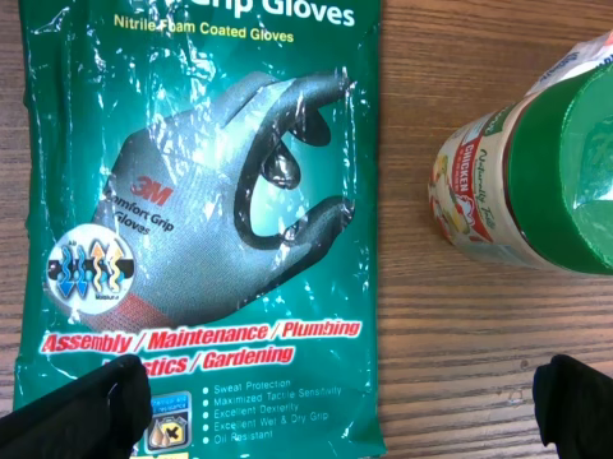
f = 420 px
If a robot mixed up left and right and fetched what it thought was the right one of the jar and the green glove pack in this image, which would it bring, the green glove pack or the jar? Answer: the green glove pack
Sweeping your gaze down the frame from its upper edge, which would you notice first, the jar or the green glove pack? Answer: the green glove pack
Suppose the camera were aimed squarely at the green glove pack. Which way, left or right, should it pan to center the jar? Answer: right
After mirroring the image left-to-right, which would appear higher, the green glove pack or the jar? Answer: the green glove pack
